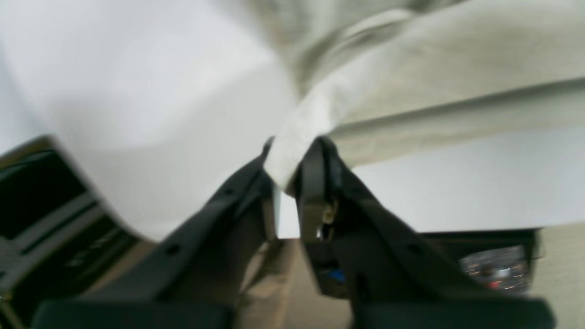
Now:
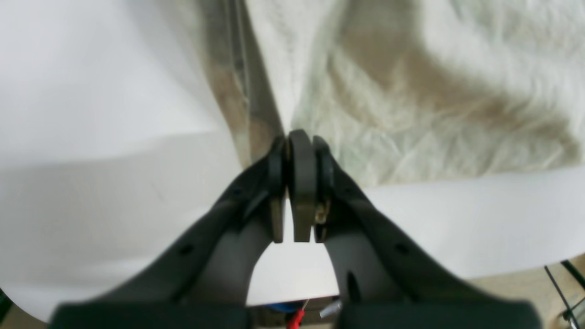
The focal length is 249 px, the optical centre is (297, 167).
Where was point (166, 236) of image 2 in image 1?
[240, 165]
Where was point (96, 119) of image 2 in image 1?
[191, 63]
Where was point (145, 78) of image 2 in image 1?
[225, 23]
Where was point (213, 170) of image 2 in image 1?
[276, 101]
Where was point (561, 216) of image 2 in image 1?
out of view
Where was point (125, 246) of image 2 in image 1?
[211, 173]
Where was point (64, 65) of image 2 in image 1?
[171, 20]
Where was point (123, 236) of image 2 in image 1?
[209, 164]
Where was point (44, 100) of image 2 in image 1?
[158, 51]
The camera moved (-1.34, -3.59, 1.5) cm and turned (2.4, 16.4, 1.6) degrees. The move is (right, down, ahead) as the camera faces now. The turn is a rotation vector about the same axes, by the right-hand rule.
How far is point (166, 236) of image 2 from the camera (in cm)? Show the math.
In image 1: (240, 165)
Lens distortion: small
With the camera's turn undone = (240, 165) rotated by (-2.4, -16.4, -1.6) degrees = (157, 179)
Shift in y = 179 − 236 = -57 px
Pixels from centre = 179 − 167 = 12 px
Depth = (focal length × move down − pixels from centre × move ahead) / shift = (249 × (-3.59) − 12 × 1.5) / (-57) = (-893.91 − 18) / (-57) = -911.91 / (-57) = 16.0 cm
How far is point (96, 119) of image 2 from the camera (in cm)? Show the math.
In image 1: (191, 63)
Lens distortion: small
With the camera's turn undone = (191, 63) rotated by (-2.4, -16.4, -1.6) degrees = (92, 61)
Shift in y = 61 − 119 = -58 px
Pixels from centre = 61 − 167 = -106 px
Depth = (focal length × move down − pixels from centre × move ahead) / shift = (249 × (-3.59) − (-106) × 1.5) / (-58) = (-893.91 − (-159)) / (-58) = -734.91 / (-58) = 12.7 cm
